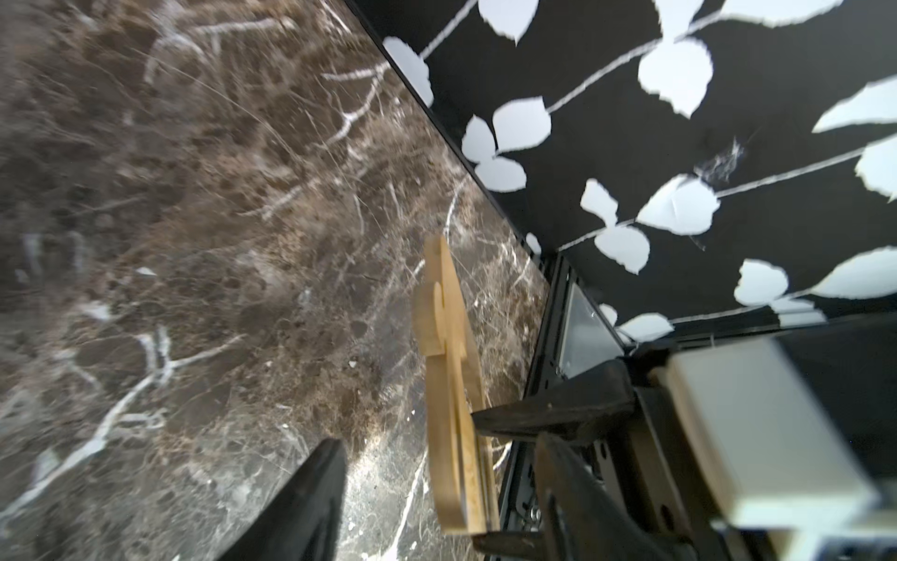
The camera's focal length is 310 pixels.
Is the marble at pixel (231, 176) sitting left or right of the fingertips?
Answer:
left
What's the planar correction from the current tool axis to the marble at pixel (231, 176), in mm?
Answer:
169 left, 37 up
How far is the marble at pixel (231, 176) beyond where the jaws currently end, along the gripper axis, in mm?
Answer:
199
